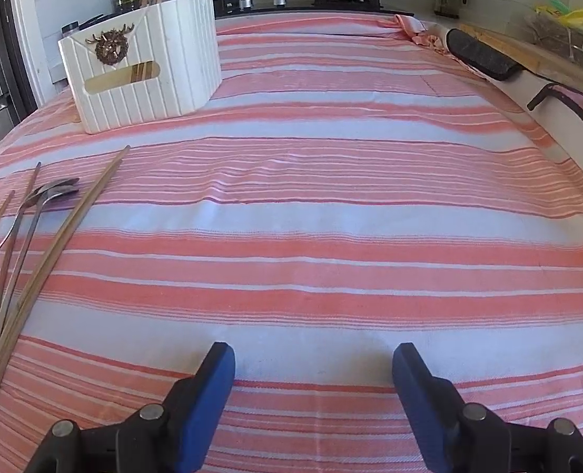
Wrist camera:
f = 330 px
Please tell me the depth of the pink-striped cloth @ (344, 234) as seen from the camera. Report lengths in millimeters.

roughly 170 millimeters

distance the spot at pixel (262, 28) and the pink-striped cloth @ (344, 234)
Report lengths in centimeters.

roughly 62.1 centimeters

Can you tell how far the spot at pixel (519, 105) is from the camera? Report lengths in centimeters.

roughly 29.6 centimeters

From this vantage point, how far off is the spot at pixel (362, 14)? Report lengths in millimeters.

roughly 567 millimeters

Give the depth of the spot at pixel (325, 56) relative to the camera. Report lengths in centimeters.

roughly 44.7 centimeters

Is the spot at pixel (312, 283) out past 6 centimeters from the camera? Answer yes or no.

yes

